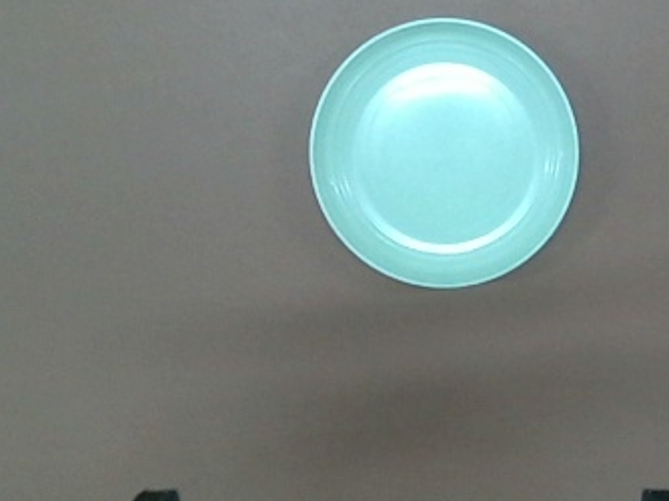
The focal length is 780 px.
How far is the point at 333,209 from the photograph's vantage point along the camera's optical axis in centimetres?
58.3

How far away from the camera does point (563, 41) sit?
56.1 centimetres

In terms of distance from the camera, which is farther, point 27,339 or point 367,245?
point 27,339

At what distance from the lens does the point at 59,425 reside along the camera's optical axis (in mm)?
663

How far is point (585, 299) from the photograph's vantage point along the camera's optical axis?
1.940 ft

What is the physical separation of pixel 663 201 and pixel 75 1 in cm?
47.0

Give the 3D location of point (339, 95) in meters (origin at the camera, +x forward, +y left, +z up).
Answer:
(0.571, -0.005, 0.114)

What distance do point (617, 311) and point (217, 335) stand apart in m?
0.316

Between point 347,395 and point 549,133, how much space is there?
0.853 feet

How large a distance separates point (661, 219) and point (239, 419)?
14.55 inches

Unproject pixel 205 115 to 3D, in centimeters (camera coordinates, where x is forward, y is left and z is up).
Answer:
(60.6, 9.5, 10.3)

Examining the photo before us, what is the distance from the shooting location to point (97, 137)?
24.40 inches

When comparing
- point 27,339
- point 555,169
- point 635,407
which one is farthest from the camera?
point 27,339

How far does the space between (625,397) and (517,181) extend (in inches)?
7.75

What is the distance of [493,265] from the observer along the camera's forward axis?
577 mm

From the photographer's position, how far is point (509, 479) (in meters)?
0.624

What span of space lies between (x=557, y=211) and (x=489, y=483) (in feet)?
0.759

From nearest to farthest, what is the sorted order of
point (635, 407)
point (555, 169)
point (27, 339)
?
point (555, 169)
point (635, 407)
point (27, 339)

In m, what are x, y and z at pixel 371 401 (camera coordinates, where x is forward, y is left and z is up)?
(0.627, -0.031, -0.120)

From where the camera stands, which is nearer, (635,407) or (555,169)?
(555,169)

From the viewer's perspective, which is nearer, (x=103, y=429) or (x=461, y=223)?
(x=461, y=223)

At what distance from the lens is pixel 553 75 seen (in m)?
0.566

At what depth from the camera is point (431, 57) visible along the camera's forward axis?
56.7cm
